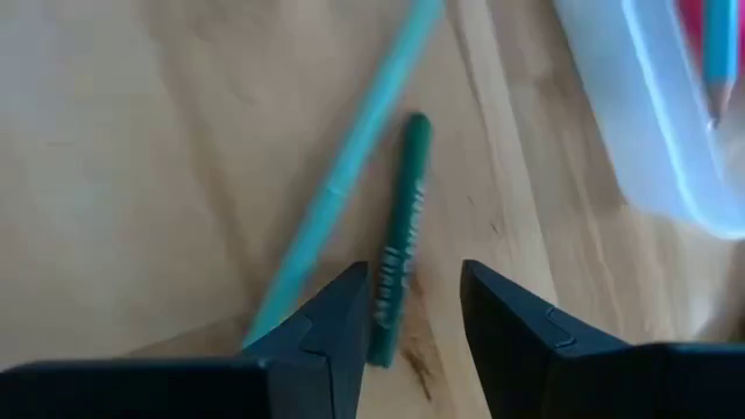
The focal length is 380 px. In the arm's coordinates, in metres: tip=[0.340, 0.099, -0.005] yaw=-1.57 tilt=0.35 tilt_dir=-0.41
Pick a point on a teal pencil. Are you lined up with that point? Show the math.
Teal pencil: at (338, 175)
Going straight down, the gripper lands at: (414, 272)
Error right in the picture ≈ -0.022 m
Error up in the picture ≈ 0.029 m
Picture right, in the arm's axes = (cos(yaw), sin(yaw)) = (cos(-1.57), sin(-1.57)) = (0.001, -1.000)
Picture up, in the arm's axes = (-sin(yaw), cos(yaw)) = (1.000, 0.001)
Move = error right * picture right + error up * picture up = -0.022 * (0.001, -1.000) + 0.029 * (1.000, 0.001) = (0.029, 0.022) m
Target = tip + move = (0.340, 0.099) + (0.029, 0.022) = (0.369, 0.121) m
Length of the move = sqrt(0.029^2 + 0.022^2) = 0.036 m
Lined up (within 0.02 m)? 0.036 >= 0.02, so no
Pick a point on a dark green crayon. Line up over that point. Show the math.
Dark green crayon: at (399, 233)
Going straight down, the gripper lands at: (414, 272)
Error right in the picture ≈ -0.005 m
Error up in the picture ≈ 0.012 m
Picture right, in the arm's axes = (cos(yaw), sin(yaw)) = (cos(-1.57), sin(-1.57)) = (0.001, -1.000)
Picture up, in the arm's axes = (-sin(yaw), cos(yaw)) = (1.000, 0.001)
Move = error right * picture right + error up * picture up = -0.005 * (0.001, -1.000) + 0.012 * (1.000, 0.001) = (0.012, 0.005) m
Target = tip + move = (0.340, 0.099) + (0.012, 0.005) = (0.352, 0.104) m
Length of the move = sqrt(0.012^2 + 0.005^2) = 0.013 m
Lined up to begin with (within 0.02 m)? 0.013 < 0.02, so yes
